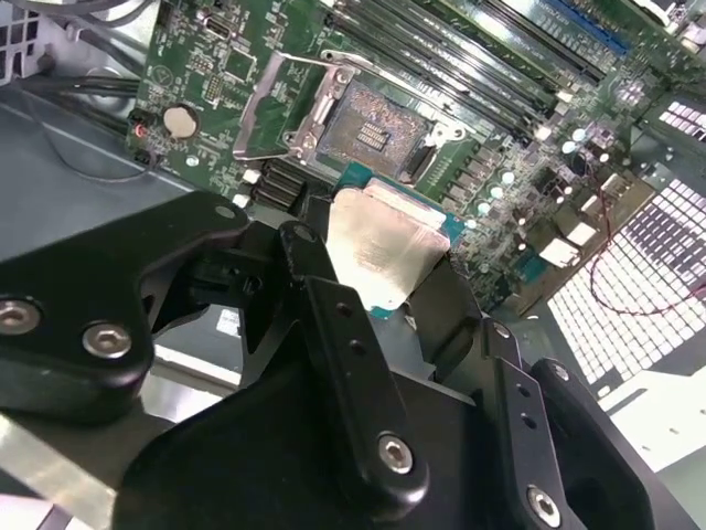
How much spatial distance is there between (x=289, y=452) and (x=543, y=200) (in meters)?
0.295

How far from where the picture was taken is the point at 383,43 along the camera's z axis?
0.252 metres

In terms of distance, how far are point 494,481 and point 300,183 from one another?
0.257 metres

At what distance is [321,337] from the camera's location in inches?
3.02

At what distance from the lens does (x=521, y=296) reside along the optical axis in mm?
331

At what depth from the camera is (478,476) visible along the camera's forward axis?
7.5 centimetres

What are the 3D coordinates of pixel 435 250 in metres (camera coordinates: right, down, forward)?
(0.028, -0.004, 0.146)

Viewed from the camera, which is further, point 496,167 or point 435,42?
point 496,167

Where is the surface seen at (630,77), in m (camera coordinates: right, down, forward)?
(0.169, -0.112, 0.261)

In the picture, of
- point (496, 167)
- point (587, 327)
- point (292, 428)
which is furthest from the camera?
point (496, 167)

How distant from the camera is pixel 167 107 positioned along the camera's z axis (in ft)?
0.909

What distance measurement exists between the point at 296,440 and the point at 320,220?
0.073 meters

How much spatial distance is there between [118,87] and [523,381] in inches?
11.74

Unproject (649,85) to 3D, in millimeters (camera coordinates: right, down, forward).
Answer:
(182, -108, 264)

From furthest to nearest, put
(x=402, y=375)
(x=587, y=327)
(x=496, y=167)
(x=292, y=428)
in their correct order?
1. (x=496, y=167)
2. (x=587, y=327)
3. (x=402, y=375)
4. (x=292, y=428)

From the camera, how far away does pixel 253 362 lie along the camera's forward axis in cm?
10.0

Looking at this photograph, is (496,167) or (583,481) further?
(496,167)

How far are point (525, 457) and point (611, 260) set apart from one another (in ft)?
0.816

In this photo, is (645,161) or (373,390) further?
(645,161)

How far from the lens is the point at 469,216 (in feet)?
1.034

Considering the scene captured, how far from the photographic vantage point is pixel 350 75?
0.258 metres

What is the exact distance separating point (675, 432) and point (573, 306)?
35.1cm

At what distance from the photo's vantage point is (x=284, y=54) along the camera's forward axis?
0.257 meters
